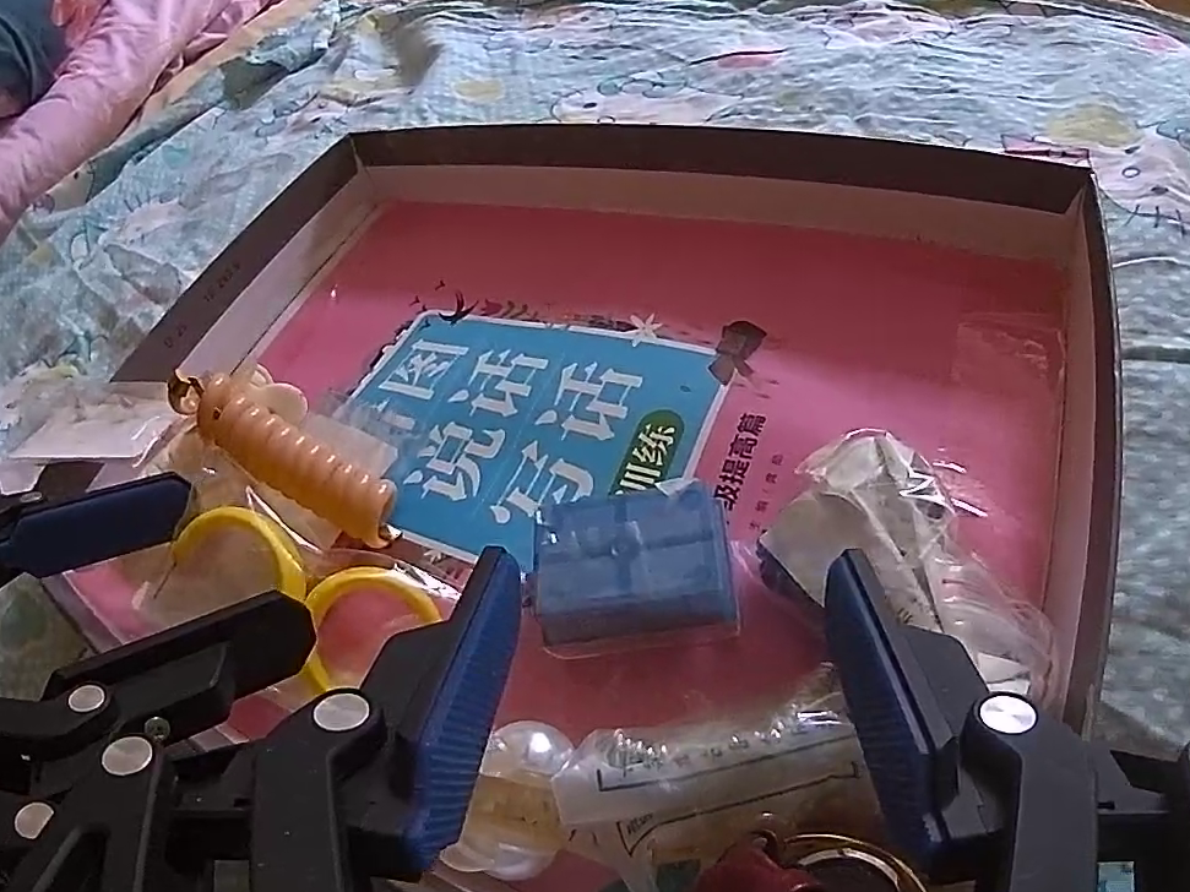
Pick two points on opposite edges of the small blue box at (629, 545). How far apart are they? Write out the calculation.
Physical size ≈ 3.2 cm
Opposite edges: (623, 492), (639, 635)
Apparent size = sqrt((639 - 623)^2 + (635 - 492)^2) = 144 px
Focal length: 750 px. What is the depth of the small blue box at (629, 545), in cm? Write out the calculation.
Distance = focal length * physical size / apparent size = 750 * 3.2 / 144 = 16.7 cm
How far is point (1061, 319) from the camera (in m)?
0.205
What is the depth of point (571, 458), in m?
0.207
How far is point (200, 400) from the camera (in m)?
0.176
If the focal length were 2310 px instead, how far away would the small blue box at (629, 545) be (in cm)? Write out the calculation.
Distance = focal length * physical size / apparent size = 2310 * 3.2 / 144 = 51.3 cm
